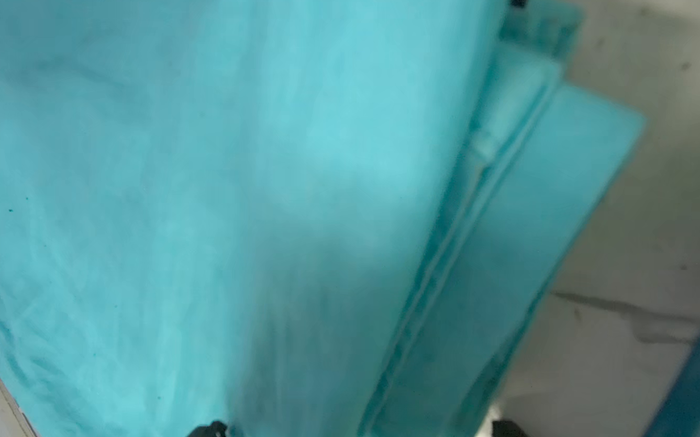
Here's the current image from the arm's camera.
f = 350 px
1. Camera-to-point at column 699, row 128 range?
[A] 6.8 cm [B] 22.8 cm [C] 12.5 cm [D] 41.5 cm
A
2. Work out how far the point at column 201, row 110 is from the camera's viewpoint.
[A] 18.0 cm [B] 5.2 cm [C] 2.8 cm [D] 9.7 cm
D
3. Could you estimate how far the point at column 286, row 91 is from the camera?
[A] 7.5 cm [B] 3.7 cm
A
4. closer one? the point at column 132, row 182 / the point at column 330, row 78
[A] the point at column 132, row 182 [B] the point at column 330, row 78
B
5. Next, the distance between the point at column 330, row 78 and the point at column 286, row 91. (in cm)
1.2 cm
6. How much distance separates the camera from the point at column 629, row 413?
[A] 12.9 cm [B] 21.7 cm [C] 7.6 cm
C
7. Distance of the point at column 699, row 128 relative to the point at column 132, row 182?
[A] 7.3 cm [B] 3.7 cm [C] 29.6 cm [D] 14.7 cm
D
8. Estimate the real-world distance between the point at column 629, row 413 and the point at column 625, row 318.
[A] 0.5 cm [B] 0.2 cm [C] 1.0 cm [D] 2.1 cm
D
